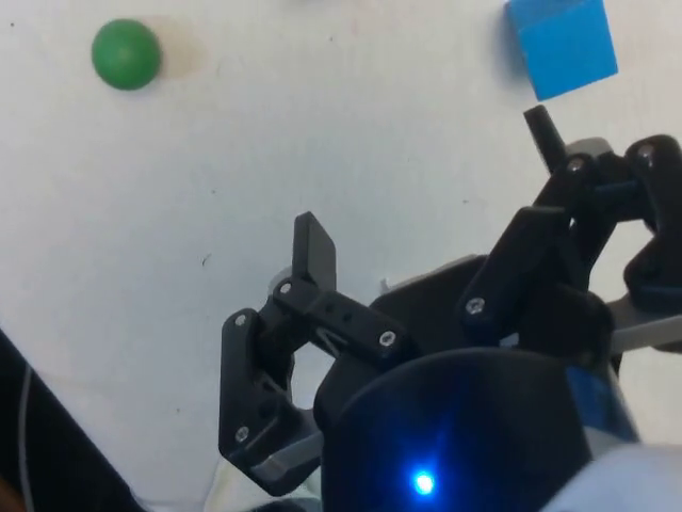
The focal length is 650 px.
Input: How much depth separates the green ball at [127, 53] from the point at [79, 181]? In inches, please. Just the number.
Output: 4.3
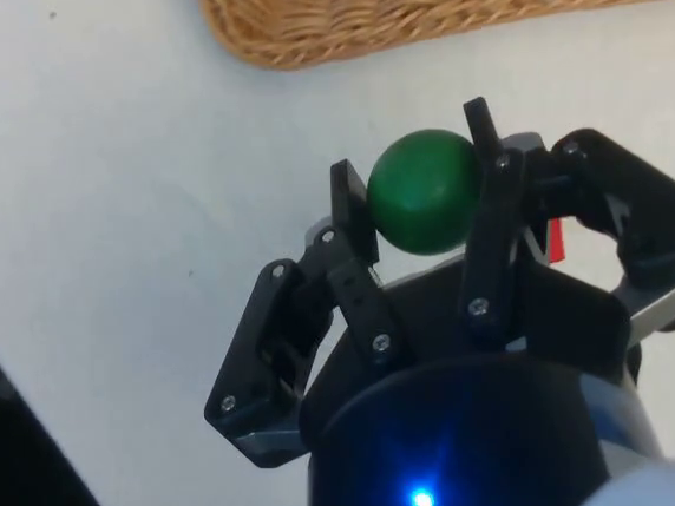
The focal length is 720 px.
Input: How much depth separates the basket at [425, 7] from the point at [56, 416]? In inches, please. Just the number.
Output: 9.9
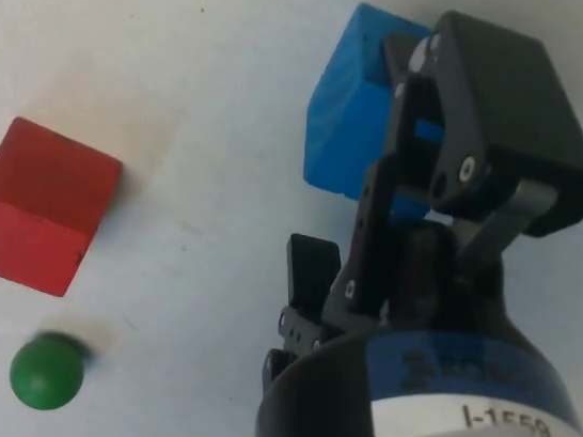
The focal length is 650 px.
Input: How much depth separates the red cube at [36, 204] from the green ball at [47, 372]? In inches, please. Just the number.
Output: 4.6
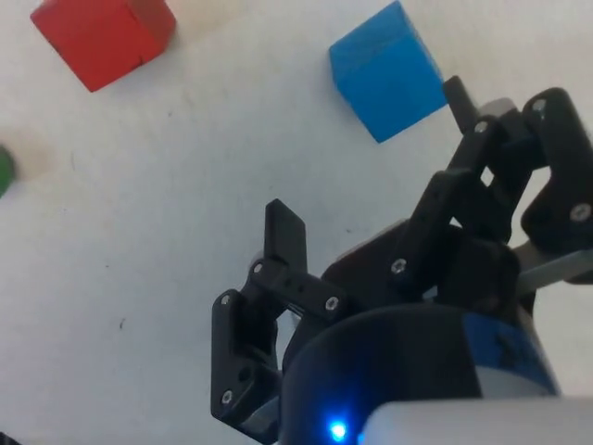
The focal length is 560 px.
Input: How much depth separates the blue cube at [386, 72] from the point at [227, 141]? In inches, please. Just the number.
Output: 3.3
